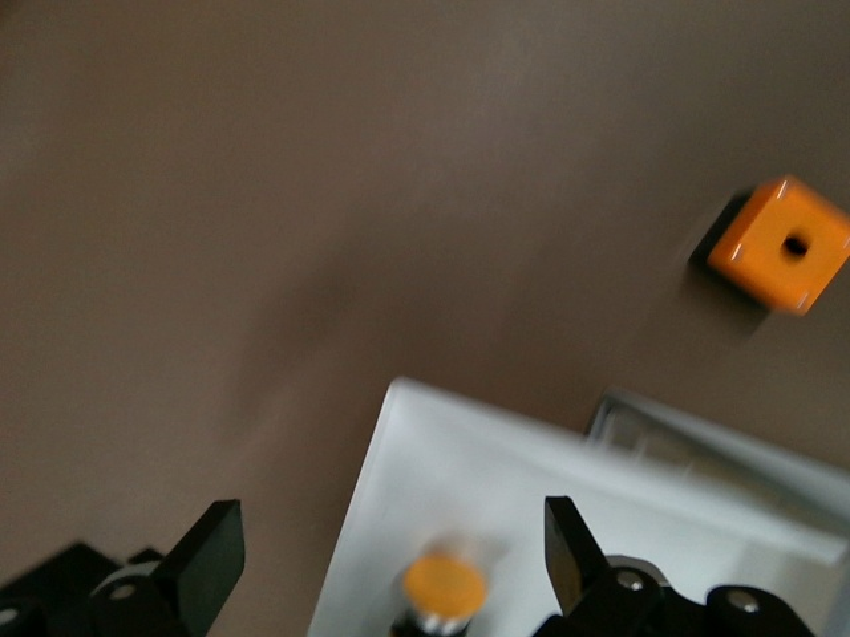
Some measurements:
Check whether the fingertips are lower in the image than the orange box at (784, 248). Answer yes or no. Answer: Yes.
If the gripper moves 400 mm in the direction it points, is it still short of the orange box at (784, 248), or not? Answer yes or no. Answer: No
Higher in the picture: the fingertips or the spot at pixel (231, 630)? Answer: The fingertips are higher in the picture.
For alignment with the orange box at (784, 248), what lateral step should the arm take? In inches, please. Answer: About 11.5 in right, I think.
